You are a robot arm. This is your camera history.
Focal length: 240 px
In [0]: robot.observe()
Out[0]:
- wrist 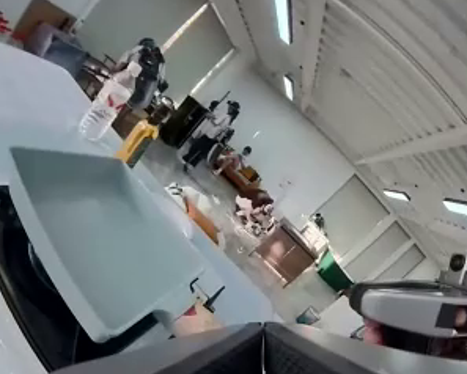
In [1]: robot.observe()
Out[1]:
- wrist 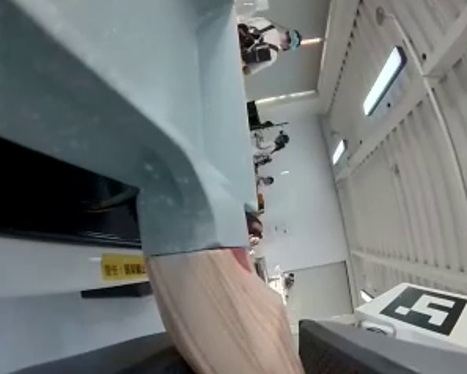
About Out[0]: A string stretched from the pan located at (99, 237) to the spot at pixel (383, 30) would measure 2.7 m.
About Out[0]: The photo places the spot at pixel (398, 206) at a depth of 4.3 m.
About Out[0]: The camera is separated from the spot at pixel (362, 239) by 4.7 m.
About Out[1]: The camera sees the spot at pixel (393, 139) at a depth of 2.9 m.
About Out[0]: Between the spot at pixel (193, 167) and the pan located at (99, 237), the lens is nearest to the pan located at (99, 237).
